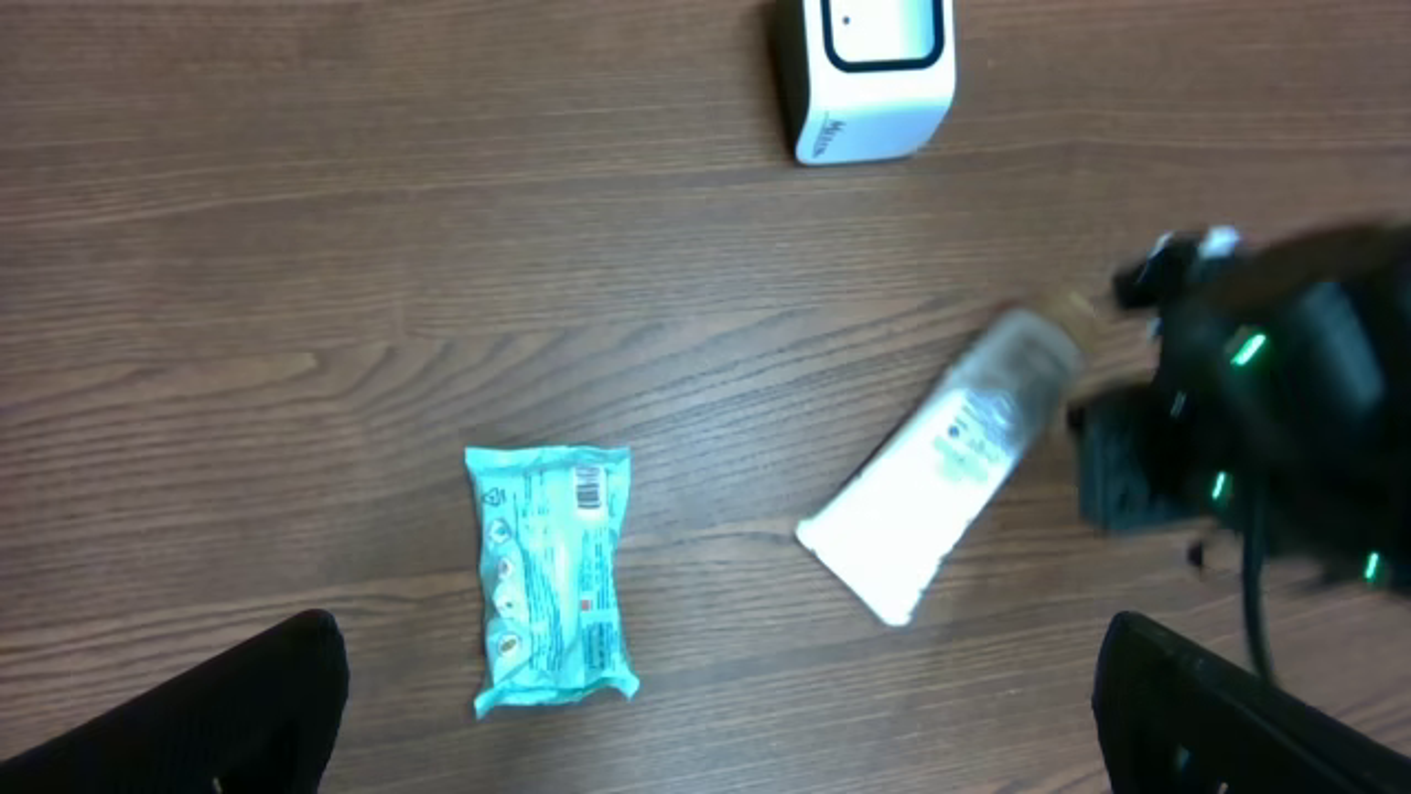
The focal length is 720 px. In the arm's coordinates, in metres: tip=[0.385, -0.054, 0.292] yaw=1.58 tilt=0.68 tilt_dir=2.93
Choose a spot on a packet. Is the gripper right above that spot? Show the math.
Packet: pixel (552, 578)
Spot straight below the gripper: (606, 576)
Error right in the image ≈ -0.026 m
Error up in the image ≈ -0.002 m
Image right, in the arm's axes = (cos(yaw), sin(yaw)) = (cos(1.58), sin(1.58)) = (-0.009, 1.000)
Image up, in the arm's axes = (-sin(yaw), cos(yaw)) = (-1.000, -0.009)
Move = error right × image right + error up × image up = -0.026 × (-0.009, 1.000) + (-0.002) × (-1.000, -0.009) = (0.002, -0.026) m
Goal = tip + move = (0.385, -0.054) + (0.002, -0.026) = (0.387, -0.080) m
Distance to move = √(0.002² + (-0.026)²) = 0.026 m
Lined up (within 0.02 m)? 0.026 ≥ 0.02, so no
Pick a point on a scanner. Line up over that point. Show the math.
Scanner: pixel (867, 80)
Spot straight below the gripper: (606, 576)
Error right in the image ≈ 0.128 m
Error up in the image ≈ 0.266 m
Image right, in the arm's axes = (cos(yaw), sin(yaw)) = (cos(1.58), sin(1.58)) = (-0.009, 1.000)
Image up, in the arm's axes = (-sin(yaw), cos(yaw)) = (-1.000, -0.009)
Move = error right × image right + error up × image up = 0.128 × (-0.009, 1.000) + 0.266 × (-1.000, -0.009) = (-0.267, 0.126) m
Goal = tip + move = (0.385, -0.054) + (-0.267, 0.126) = (0.118, 0.072) m
Distance to move = √((-0.267)² + 0.126²) = 0.295 m
Lined up before moving (within 0.02 m)? 0.295 ≥ 0.02, so no
